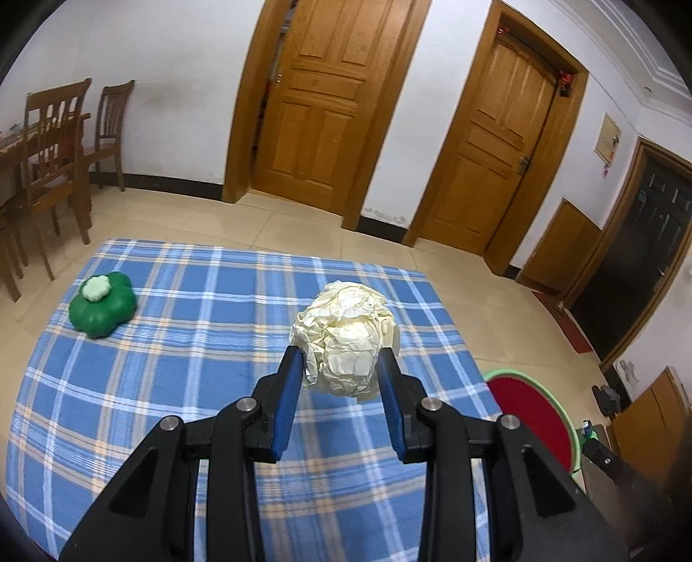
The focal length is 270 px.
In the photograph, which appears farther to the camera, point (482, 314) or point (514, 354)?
point (482, 314)

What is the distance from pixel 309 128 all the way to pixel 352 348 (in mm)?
1924

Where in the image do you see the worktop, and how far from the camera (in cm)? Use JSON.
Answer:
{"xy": [207, 346], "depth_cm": 24.1}

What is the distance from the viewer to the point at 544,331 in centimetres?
154.2

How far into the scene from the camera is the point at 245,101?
1273mm

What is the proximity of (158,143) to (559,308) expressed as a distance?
3596mm

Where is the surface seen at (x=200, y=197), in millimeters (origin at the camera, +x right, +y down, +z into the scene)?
(-1041, -654, 1671)

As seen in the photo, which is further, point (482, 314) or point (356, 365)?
point (482, 314)

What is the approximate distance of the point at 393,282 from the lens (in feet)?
1.384

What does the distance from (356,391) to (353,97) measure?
1.880 m

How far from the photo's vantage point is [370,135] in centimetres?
149.1

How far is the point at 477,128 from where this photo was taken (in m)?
1.505

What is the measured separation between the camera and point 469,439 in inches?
2.45

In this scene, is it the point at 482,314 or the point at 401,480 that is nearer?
the point at 401,480

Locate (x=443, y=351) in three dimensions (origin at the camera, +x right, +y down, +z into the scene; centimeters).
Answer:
(13.3, 8.5, 32.6)

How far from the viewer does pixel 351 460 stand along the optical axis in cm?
19.1

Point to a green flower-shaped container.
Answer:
(101,307)

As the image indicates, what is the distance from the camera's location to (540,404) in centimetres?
33.7

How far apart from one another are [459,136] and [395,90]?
19.75 inches
